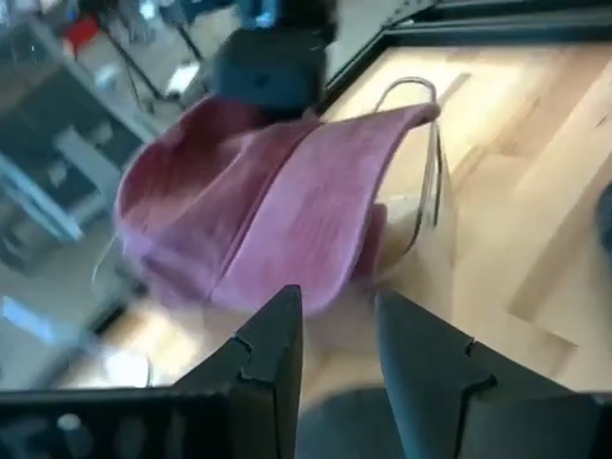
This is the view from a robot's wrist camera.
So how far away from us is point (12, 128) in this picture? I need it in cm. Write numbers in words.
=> one hundred fifty-seven centimetres
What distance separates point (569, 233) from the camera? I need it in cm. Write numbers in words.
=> twenty-eight centimetres
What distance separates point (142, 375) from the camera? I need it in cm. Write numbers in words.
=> thirty-nine centimetres
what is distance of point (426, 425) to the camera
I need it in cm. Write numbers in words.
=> seven centimetres
